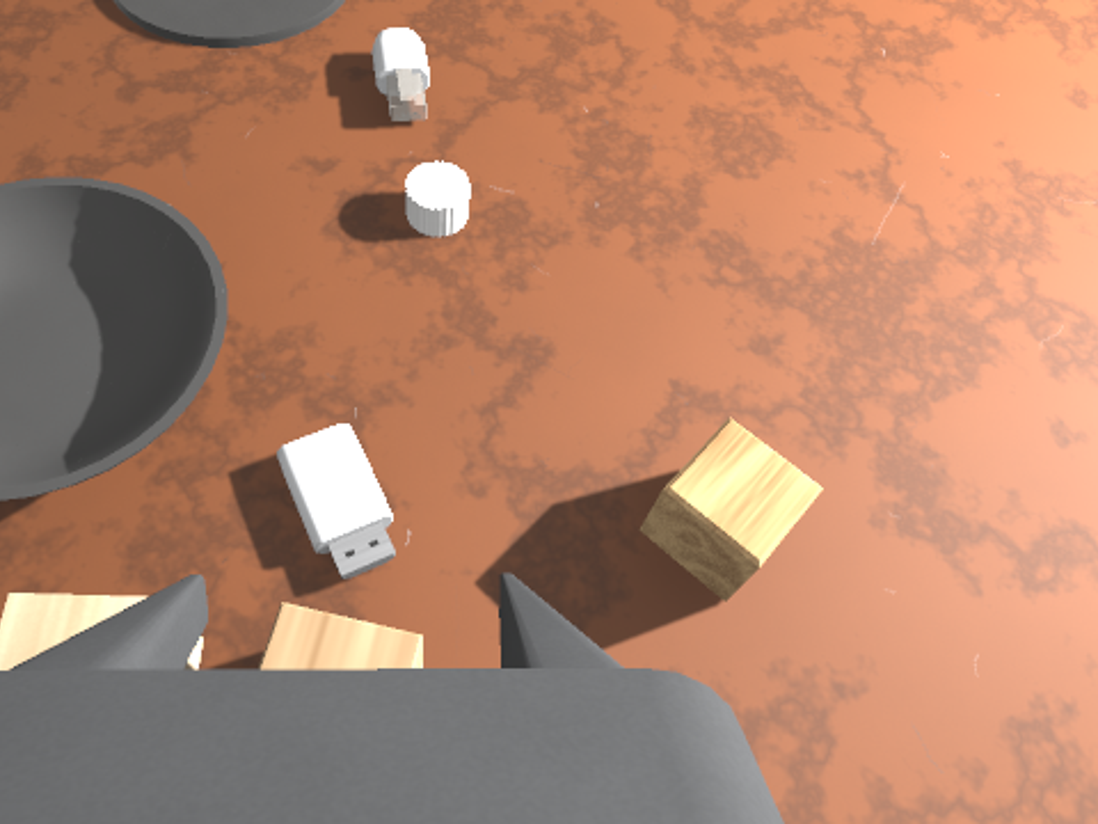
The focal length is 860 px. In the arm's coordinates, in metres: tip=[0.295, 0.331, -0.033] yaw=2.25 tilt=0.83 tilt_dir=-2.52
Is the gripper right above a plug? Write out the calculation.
Plug: pixel (339, 500)
Where the gripper would land, going straight down: (360, 628)
Offset right in the image ≈ -0.010 m
Offset up in the image ≈ 0.037 m
Image right, in the arm's axes = (cos(yaw), sin(yaw)) = (cos(2.25), sin(2.25)) = (-0.628, 0.778)
Image up, in the arm's axes = (-sin(yaw), cos(yaw)) = (-0.778, -0.628)
Move = offset right × image right + offset up × image up = -0.010 × (-0.628, 0.778) + 0.037 × (-0.778, -0.628) = (-0.023, -0.031) m
New position = tip + move = (0.295, 0.331) + (-0.023, -0.031) = (0.272, 0.300) m
Distance to move = √((-0.023)² + (-0.031)²) = 0.039 m
Lined up (within 0.02 m)? 0.039 ≥ 0.02, so no
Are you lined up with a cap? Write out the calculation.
Cap: pixel (438, 197)
Where the gripper would land, going straight down: (360, 628)
Offset right in the image ≈ 0.013 m
Offset up in the image ≈ 0.134 m
Image right, in the arm's axes = (cos(yaw), sin(yaw)) = (cos(2.25), sin(2.25)) = (-0.628, 0.778)
Image up, in the arm's axes = (-sin(yaw), cos(yaw)) = (-0.778, -0.628)
Move = offset right × image right + offset up × image up = 0.013 × (-0.628, 0.778) + 0.134 × (-0.778, -0.628) = (-0.112, -0.074) m
New position = tip + move = (0.295, 0.331) + (-0.112, -0.074) = (0.183, 0.257) m
Distance to move = √((-0.112)² + (-0.074)²) = 0.134 m
Lined up (within 0.02 m)? 0.134 ≥ 0.02, so no
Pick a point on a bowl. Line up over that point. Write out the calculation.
Bowl: pixel (19, 339)
Where the gripper would land, going straight down: (360, 628)
Offset right in the image ≈ -0.099 m
Offset up in the image ≈ 0.085 m
Image right, in the arm's axes = (cos(yaw), sin(yaw)) = (cos(2.25), sin(2.25)) = (-0.628, 0.778)
Image up, in the arm's axes = (-sin(yaw), cos(yaw)) = (-0.778, -0.628)
Move = offset right × image right + offset up × image up = -0.099 × (-0.628, 0.778) + 0.085 × (-0.778, -0.628) = (-0.004, -0.130) m
New position = tip + move = (0.295, 0.331) + (-0.004, -0.130) = (0.291, 0.201) m
Distance to move = √((-0.004)² + (-0.130)²) = 0.130 m
Lined up already (within 0.02 m)? 0.130 ≥ 0.02, so no
